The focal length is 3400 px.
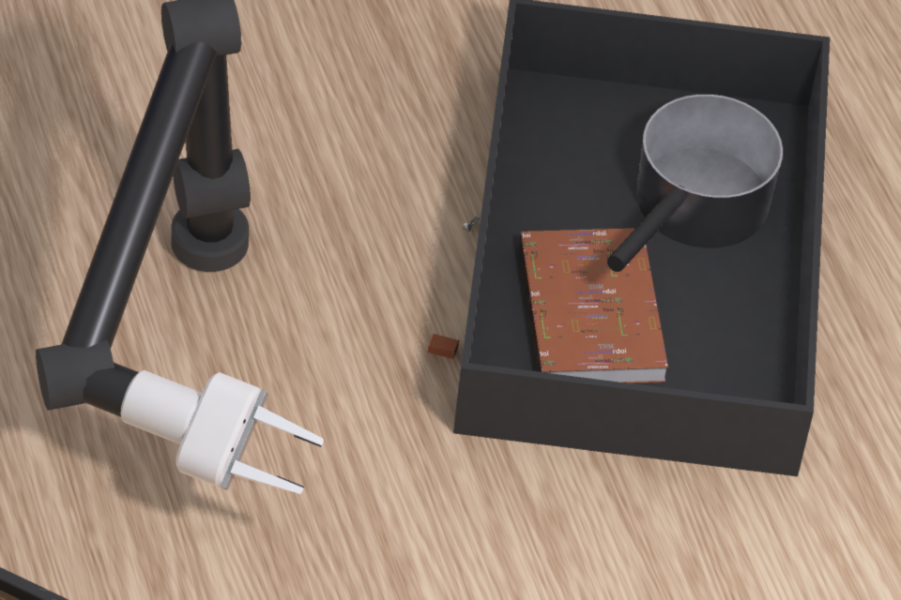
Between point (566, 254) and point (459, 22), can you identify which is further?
point (459, 22)

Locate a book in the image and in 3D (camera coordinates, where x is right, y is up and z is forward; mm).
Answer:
(591,307), at (167, -8, 4023)

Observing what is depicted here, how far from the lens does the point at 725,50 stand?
13.911 feet

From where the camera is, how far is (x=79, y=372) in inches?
147.60

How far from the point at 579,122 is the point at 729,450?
1.825ft

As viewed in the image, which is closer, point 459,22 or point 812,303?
point 812,303

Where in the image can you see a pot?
(703,174)

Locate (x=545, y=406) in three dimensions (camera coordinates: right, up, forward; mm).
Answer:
(108, -121, 3869)

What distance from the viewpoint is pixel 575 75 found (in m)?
4.301

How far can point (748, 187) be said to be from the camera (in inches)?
165.21

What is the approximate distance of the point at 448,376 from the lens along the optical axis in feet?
13.052

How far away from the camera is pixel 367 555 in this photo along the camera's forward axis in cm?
380.4

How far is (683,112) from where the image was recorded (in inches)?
164.52

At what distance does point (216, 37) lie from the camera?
3.857 meters

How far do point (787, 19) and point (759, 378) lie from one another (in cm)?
60.9

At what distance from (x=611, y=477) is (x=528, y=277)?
0.289 meters

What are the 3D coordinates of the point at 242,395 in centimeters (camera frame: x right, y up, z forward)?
(-22.7, -10.4, 372.0)

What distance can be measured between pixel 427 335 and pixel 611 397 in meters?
0.279
